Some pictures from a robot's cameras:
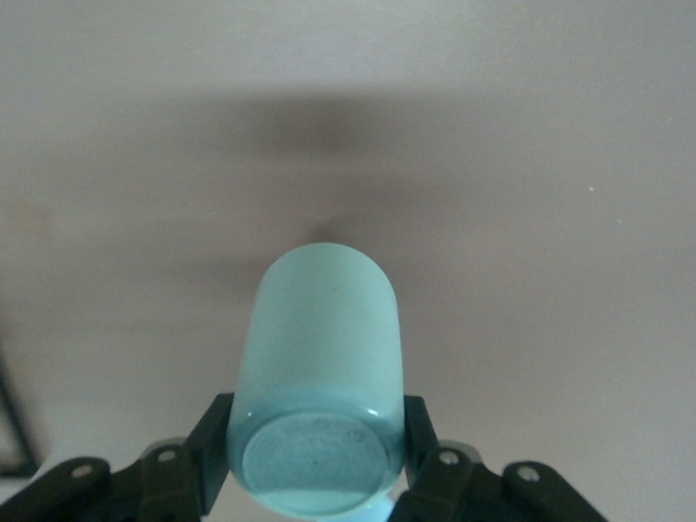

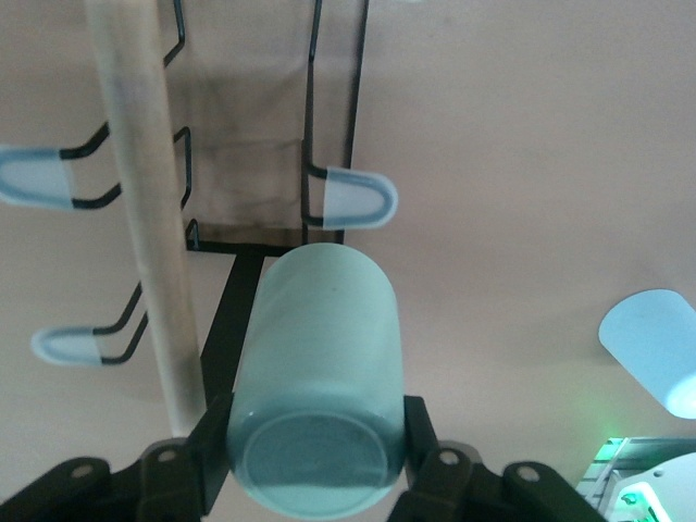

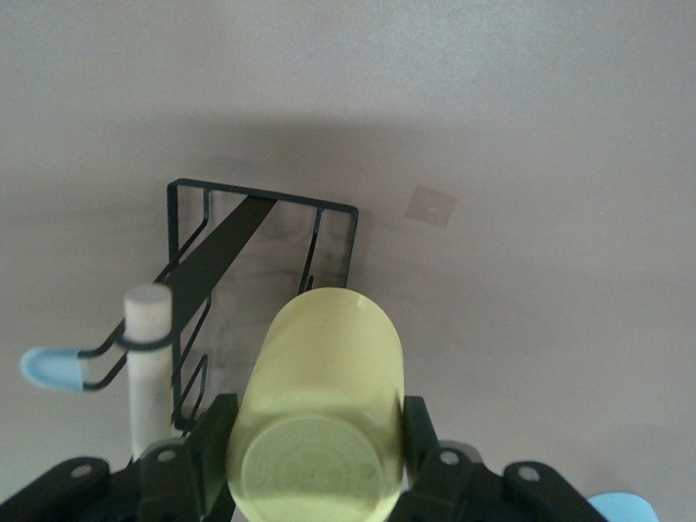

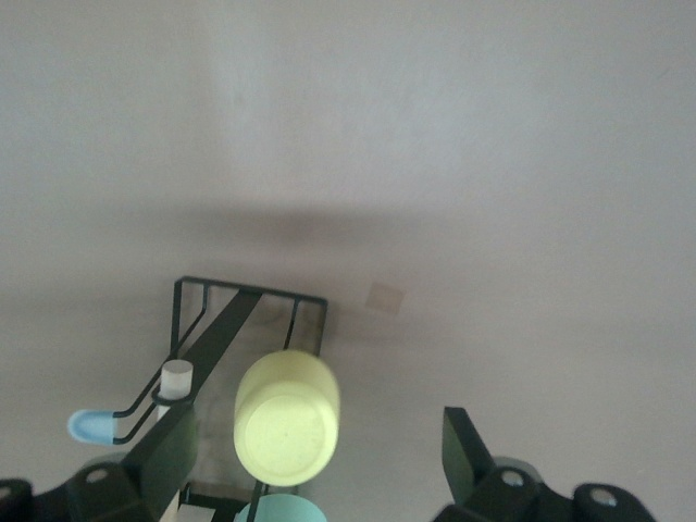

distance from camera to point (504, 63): 12.7 in
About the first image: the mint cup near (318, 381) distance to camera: 4.7 in
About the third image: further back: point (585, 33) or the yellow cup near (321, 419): Point (585, 33)
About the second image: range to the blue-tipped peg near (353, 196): 5.2 in
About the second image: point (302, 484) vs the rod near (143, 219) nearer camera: The rod near (143, 219)
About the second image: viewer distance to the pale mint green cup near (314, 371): 4.8 in
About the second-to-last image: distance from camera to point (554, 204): 11.1 in
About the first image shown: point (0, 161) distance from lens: 9.8 in
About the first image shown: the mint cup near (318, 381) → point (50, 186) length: 9.3 in
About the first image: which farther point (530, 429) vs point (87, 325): Point (530, 429)
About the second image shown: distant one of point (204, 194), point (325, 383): Point (204, 194)
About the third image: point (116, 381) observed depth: 14.5 in
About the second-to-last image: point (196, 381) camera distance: 14.2 in
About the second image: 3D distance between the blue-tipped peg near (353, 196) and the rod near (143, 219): 2.4 in
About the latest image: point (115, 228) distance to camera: 14.0 in
